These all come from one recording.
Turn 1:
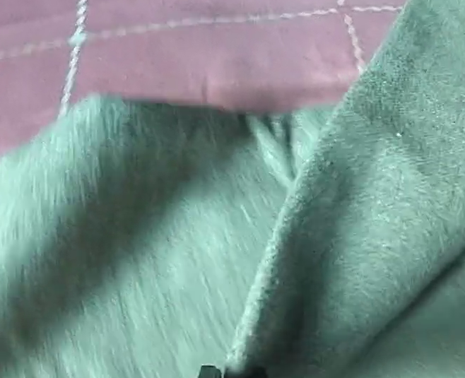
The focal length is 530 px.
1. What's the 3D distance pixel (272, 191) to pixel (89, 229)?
0.080 m
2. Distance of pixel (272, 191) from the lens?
0.226 m
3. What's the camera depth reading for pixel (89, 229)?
0.215 m
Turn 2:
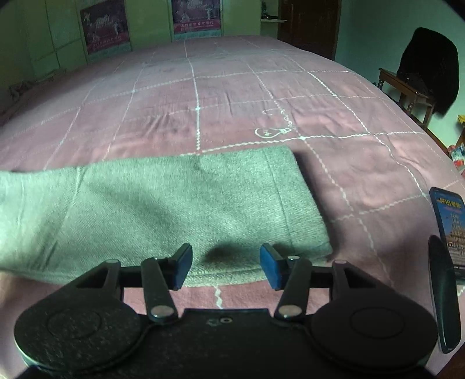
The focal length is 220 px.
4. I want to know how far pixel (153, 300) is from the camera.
0.061 m
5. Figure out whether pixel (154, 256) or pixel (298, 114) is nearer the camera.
pixel (154, 256)
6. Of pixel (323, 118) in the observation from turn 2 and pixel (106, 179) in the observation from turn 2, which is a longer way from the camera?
pixel (323, 118) in the observation from turn 2
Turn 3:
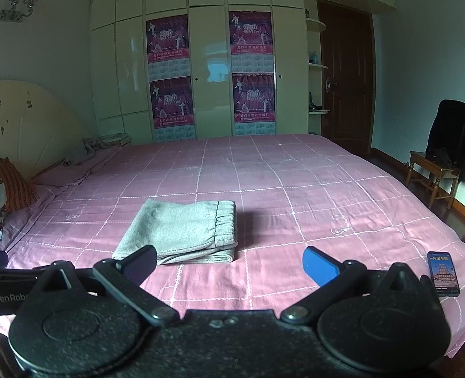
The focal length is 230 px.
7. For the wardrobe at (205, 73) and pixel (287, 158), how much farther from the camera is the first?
0.699 m
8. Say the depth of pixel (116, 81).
1.673 m
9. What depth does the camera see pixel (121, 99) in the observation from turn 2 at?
0.406 m
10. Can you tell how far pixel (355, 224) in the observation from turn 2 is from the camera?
0.183 m
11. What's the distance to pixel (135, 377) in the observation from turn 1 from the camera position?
0.180 m
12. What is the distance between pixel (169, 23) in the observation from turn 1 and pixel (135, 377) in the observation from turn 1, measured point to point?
0.210 m
